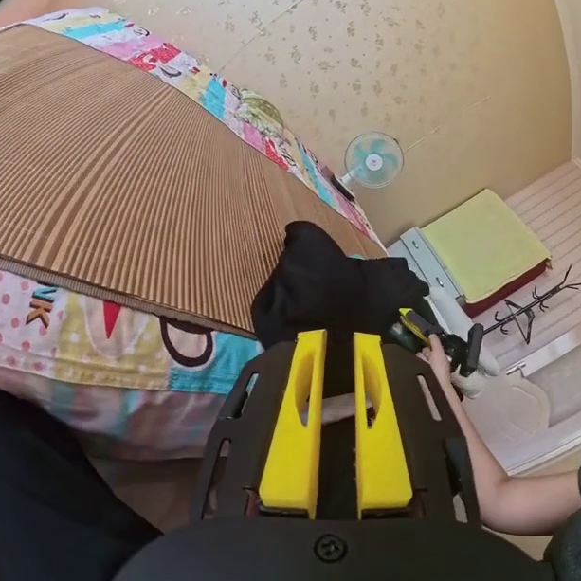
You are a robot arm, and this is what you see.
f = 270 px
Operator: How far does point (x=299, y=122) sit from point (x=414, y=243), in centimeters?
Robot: 194 cm.
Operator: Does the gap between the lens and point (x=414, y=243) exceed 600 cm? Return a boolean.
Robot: False
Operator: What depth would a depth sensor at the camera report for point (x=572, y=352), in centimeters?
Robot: 176 cm.
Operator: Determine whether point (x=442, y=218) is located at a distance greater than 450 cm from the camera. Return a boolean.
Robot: False
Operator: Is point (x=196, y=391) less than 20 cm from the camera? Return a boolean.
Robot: False
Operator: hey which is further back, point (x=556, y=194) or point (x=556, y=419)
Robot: Point (x=556, y=194).
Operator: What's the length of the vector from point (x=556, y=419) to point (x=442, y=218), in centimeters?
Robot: 280 cm.
